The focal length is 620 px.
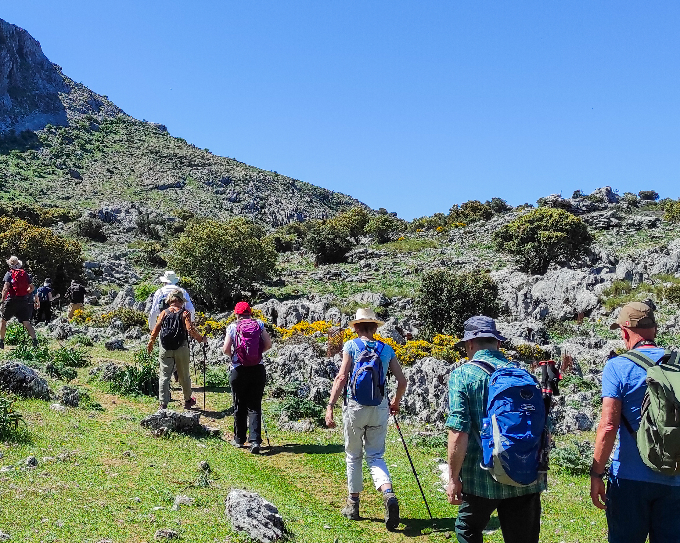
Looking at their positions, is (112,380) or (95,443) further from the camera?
(112,380)

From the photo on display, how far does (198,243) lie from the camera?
3021cm

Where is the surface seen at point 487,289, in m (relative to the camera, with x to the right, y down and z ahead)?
(5.40, 0.69, 23.57)

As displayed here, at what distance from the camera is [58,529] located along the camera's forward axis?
18.1ft

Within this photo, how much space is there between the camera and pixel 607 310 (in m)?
26.6

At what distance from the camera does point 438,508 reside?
301 inches

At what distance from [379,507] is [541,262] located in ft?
107

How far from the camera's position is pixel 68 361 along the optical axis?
1454cm

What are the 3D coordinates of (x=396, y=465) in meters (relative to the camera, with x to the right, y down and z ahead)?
(0.83, 2.92, 9.48)

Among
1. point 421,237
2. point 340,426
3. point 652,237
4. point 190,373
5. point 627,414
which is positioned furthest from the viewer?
point 421,237

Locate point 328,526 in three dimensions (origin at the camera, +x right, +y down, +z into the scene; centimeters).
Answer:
(-14, 269, 657)

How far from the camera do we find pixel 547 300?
28273 mm

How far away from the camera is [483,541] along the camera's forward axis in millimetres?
5950

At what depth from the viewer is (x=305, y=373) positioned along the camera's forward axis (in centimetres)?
1515

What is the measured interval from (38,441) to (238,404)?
9.98ft

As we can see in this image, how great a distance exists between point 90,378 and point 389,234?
44.8 m

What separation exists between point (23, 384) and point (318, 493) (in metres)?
5.91

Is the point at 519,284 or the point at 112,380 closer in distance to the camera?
the point at 112,380

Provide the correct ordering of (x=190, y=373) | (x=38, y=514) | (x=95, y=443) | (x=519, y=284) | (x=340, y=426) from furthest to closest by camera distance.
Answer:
(x=519, y=284) → (x=190, y=373) → (x=340, y=426) → (x=95, y=443) → (x=38, y=514)

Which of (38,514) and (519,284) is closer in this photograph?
(38,514)

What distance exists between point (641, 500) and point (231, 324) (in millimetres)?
6217

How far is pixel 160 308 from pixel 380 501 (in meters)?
6.03

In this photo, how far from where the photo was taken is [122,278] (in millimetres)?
35872
